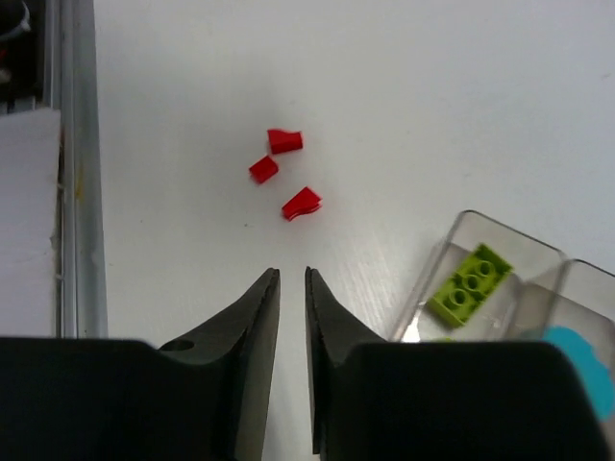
1. The yellow-green plastic lego at pixel 466,290: move left or right to align with the gripper? Answer in JSON.
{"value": "left"}
2. The small red lego at pixel 306,202 is the goal: which vertical direction on screen gets the yellow-green plastic lego at pixel 466,290 there? Answer in JSON.
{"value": "up"}
3. With a forward move of 1 inch, do the fingertips end up beyond where they'd be level with the yellow-green plastic lego at pixel 466,290? Answer in JSON.
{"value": false}
4. Which direction should the gripper move sideways to line up with the tray at pixel 515,309? Answer in JSON.
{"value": "right"}
5. The tray at pixel 515,309 needs to end up where the small red lego at pixel 306,202 is; how far left/right, up/down and forward/back should it go by the camera's axes? [inches] Use signs: + is left and down and forward. Answer in JSON.
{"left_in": 6.8, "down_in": -3.6, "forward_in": 1.1}
